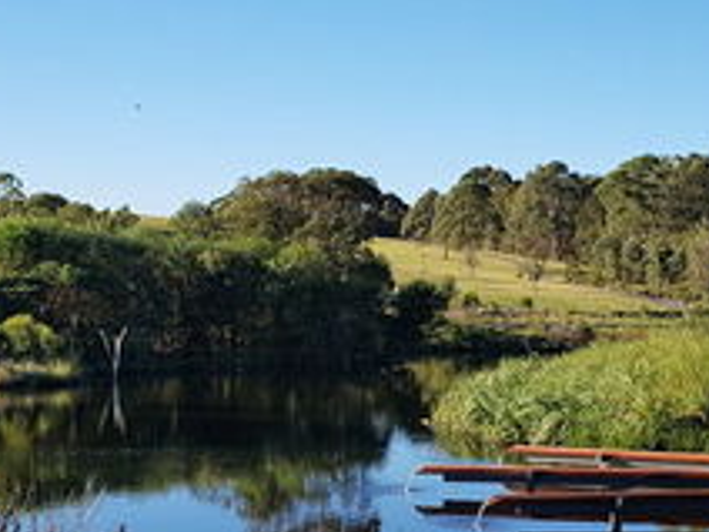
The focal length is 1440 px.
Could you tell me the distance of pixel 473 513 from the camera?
22.1 meters

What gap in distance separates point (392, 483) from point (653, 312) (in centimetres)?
4968

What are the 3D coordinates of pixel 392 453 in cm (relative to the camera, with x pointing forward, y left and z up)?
(3073, -82, -402)

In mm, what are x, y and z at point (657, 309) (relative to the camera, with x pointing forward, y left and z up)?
(75262, -15847, -2291)

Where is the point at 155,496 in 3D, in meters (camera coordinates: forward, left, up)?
(23.26, 3.23, -3.74)

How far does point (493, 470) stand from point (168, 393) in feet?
83.0

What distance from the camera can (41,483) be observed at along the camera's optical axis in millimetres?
24467

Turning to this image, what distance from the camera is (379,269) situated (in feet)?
233

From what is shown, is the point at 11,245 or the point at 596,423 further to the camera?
the point at 11,245

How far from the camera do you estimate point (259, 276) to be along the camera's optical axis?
65.3 meters

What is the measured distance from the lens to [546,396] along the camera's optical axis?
1299 inches

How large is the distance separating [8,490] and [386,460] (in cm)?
886

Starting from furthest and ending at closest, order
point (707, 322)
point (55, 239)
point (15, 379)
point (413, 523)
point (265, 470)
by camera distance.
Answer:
1. point (55, 239)
2. point (15, 379)
3. point (707, 322)
4. point (265, 470)
5. point (413, 523)

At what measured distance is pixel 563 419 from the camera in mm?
31612

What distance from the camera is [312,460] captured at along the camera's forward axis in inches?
1146

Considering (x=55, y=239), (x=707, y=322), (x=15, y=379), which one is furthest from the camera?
(x=55, y=239)

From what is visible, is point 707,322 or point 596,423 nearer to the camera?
point 596,423

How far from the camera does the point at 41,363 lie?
52914 mm

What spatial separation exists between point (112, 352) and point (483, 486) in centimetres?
3542

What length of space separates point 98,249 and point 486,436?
32.7m

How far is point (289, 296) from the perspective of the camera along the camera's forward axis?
65.4m

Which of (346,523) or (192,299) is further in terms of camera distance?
(192,299)

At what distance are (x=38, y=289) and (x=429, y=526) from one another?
40.5m
